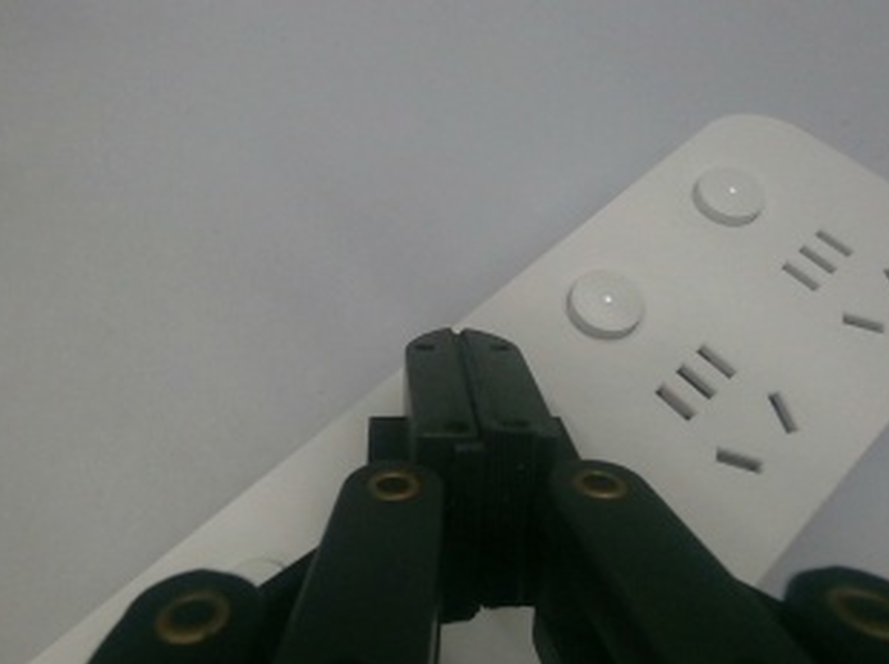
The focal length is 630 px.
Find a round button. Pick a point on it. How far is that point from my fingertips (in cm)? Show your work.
Where the fingertips would meet: pixel (436, 392), depth ≈ 11.2 cm
Round button: pixel (605, 309), depth ≈ 12.0 cm
Ahead = object depth - fingertip depth = 12.0 - 11.2 = 0.8 cm
Right of the fingertips ≈ 3.3 cm
Down from the fingertips ≈ -1.5 cm
Straight-line distance = √(ahead² + right² + down²) = √(0.8² + 3.3² + (-1.5)²) = 3.7 cm
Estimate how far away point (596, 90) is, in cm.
19.3
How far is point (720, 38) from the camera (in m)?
0.205
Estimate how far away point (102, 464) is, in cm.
13.8
